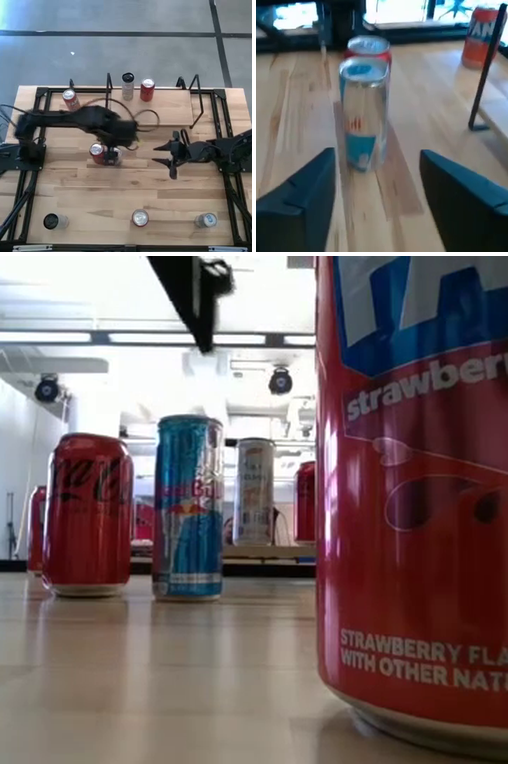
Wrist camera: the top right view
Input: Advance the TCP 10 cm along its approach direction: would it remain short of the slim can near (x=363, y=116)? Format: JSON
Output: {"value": true}
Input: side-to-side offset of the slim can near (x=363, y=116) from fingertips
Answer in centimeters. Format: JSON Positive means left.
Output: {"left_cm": 0.8}
